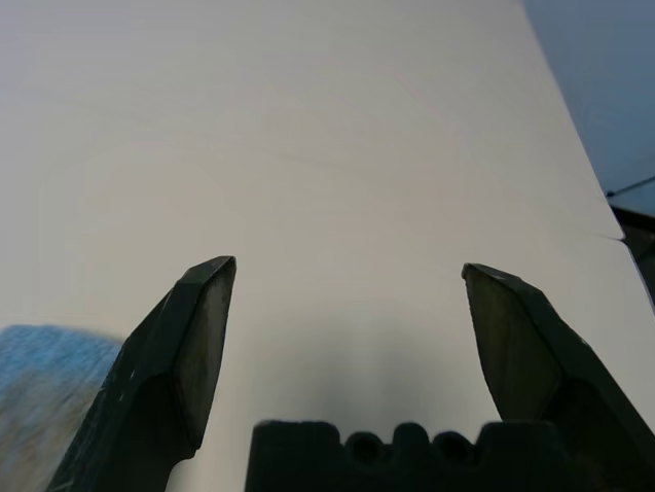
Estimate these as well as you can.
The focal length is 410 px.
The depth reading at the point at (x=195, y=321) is eight centimetres.
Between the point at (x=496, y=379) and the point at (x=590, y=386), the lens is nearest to the point at (x=590, y=386).
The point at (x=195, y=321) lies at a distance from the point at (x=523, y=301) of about eight centimetres.
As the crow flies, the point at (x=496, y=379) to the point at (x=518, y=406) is one centimetre.
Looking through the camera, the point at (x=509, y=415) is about ten centimetres away.
